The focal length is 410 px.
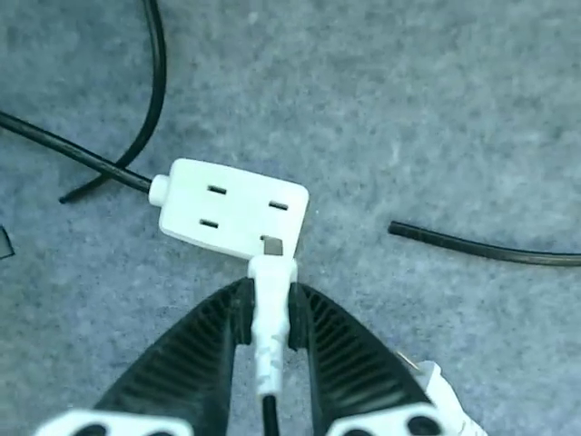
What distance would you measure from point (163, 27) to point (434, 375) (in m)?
0.164

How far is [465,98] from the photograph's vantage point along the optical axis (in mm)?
142

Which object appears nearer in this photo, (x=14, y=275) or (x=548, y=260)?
(x=548, y=260)

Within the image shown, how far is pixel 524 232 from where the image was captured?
5.88 inches

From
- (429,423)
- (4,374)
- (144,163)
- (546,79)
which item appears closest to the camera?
(429,423)

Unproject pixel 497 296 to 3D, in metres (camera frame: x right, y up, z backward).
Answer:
(0.075, -0.030, -0.156)

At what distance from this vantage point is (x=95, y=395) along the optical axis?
187mm

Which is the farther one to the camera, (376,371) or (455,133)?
(455,133)

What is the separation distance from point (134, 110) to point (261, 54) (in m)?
0.053

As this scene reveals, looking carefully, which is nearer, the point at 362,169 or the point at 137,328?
the point at 362,169

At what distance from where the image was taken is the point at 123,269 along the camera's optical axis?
0.172 meters

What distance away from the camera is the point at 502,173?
0.146m

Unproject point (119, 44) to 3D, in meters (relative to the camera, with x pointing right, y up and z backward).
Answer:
(-0.067, 0.064, -0.153)

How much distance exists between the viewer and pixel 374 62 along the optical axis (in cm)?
14.3

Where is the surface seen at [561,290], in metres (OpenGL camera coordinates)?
(0.097, -0.027, -0.153)

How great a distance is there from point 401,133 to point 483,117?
0.028 meters

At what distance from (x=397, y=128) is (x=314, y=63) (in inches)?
1.48

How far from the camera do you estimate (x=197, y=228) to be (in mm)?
146

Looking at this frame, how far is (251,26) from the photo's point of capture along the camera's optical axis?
0.478ft

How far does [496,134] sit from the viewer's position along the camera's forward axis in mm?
143

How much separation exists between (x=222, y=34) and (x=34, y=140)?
84 millimetres

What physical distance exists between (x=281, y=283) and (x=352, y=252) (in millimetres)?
41

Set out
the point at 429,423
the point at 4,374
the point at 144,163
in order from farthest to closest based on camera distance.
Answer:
1. the point at 4,374
2. the point at 144,163
3. the point at 429,423
